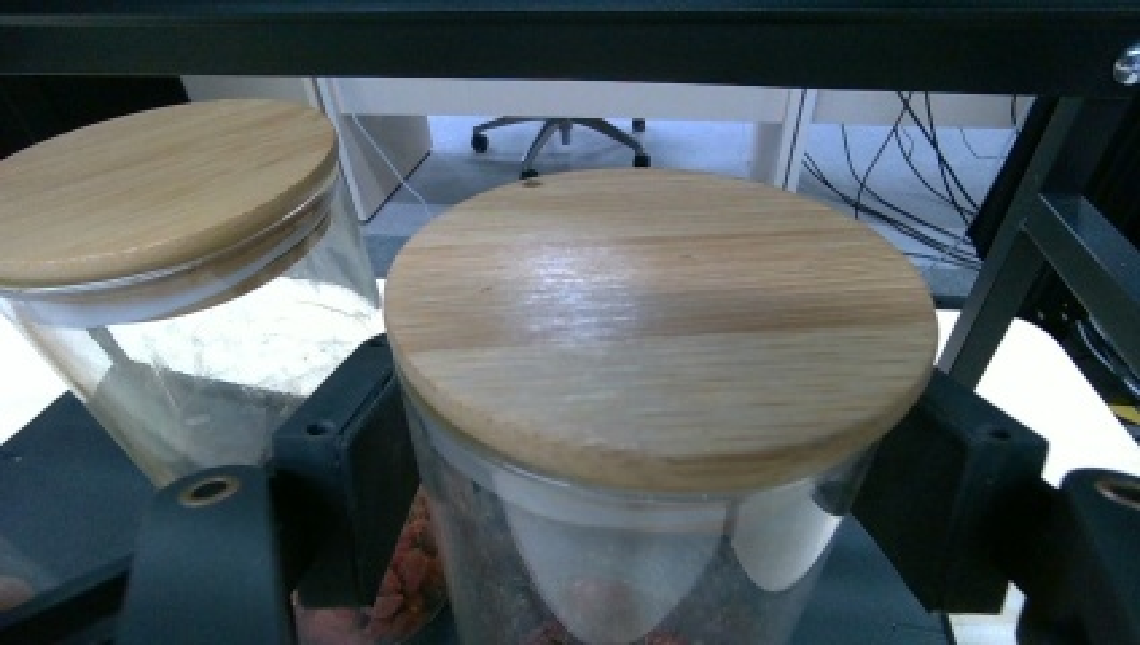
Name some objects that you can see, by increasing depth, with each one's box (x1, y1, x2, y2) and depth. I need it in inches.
- black metal shelf: [0, 0, 1140, 97]; 4.9 in
- white desk: [0, 320, 1140, 645]; 11.4 in
- white desk: [320, 78, 1011, 191]; 55.1 in
- black office chair: [471, 116, 651, 180]; 81.8 in

